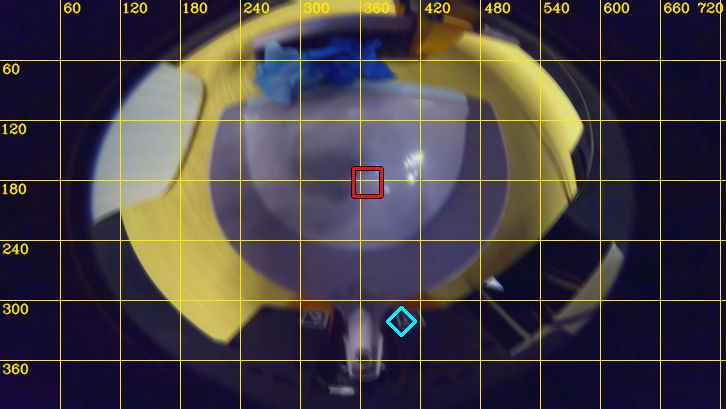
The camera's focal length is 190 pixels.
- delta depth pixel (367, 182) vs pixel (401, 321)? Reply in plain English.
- The range offset of pixel (367, 182) beyond pixel (401, 321) is 8.0cm.
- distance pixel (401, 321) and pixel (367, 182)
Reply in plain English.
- A string stretched from pixel (401, 321) to pixel (367, 182) would measure 12.3cm.
